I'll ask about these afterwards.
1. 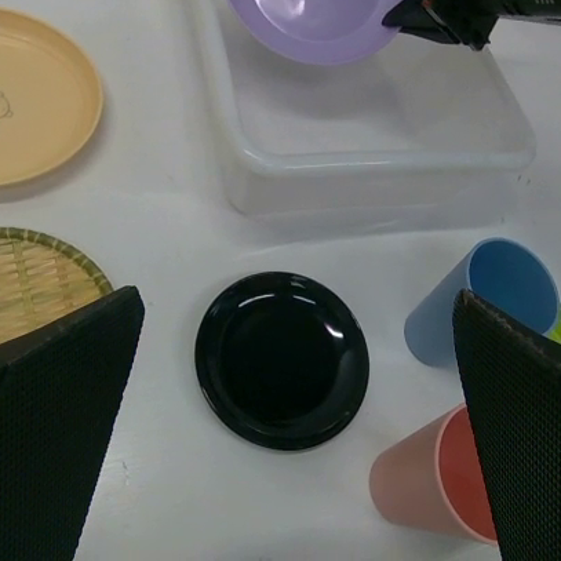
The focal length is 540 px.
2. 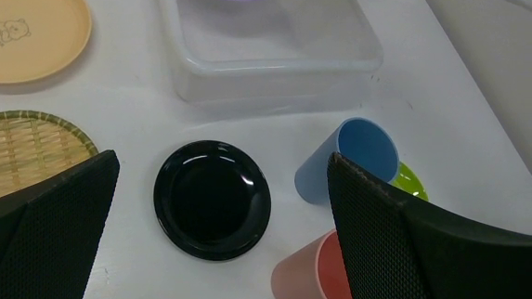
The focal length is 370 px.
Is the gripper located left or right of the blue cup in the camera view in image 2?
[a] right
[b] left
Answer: b
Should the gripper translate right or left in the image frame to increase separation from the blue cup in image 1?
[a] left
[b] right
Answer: a
